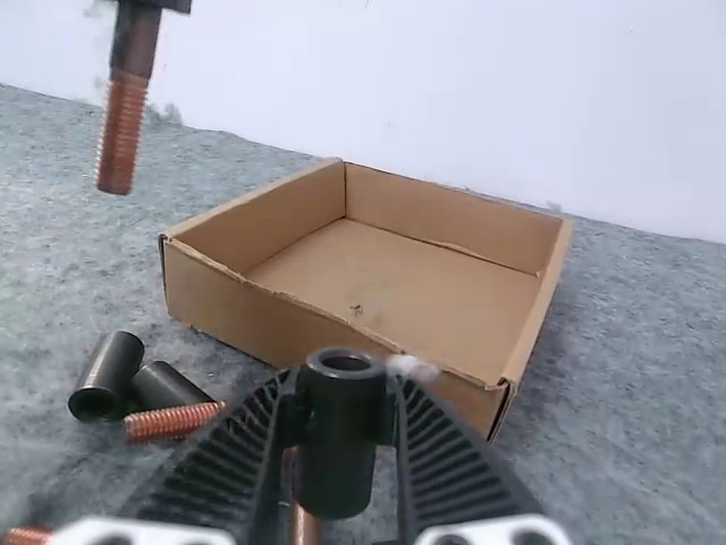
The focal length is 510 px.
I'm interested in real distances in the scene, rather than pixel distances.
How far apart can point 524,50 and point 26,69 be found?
20.21 inches

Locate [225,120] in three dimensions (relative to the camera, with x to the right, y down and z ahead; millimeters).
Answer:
(-141, -144, 485)

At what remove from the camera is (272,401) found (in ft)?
0.355

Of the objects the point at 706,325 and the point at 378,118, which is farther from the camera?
the point at 378,118

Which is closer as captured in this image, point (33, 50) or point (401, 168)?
point (401, 168)

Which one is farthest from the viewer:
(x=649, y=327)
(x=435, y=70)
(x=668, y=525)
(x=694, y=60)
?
(x=435, y=70)

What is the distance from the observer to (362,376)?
0.112 m

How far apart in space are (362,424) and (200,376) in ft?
0.398

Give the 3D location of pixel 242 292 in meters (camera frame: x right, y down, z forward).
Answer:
(-0.052, 0.008, 0.203)

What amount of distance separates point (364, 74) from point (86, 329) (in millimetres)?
290

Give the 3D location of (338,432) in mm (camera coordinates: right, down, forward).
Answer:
(-8, 35, 114)

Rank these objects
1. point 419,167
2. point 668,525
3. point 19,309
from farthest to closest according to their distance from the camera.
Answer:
point 419,167
point 19,309
point 668,525

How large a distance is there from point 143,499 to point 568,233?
24.2cm

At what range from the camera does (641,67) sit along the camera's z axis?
346mm

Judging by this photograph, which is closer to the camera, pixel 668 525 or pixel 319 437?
pixel 319 437

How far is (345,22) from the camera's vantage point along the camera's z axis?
403 millimetres

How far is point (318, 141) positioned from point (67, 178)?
0.199 meters

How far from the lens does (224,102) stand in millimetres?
476

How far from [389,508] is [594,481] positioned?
0.078 m

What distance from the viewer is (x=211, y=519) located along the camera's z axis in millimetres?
77

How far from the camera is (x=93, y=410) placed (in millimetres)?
187

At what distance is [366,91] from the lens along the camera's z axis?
42.3cm

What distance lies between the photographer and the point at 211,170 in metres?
0.408
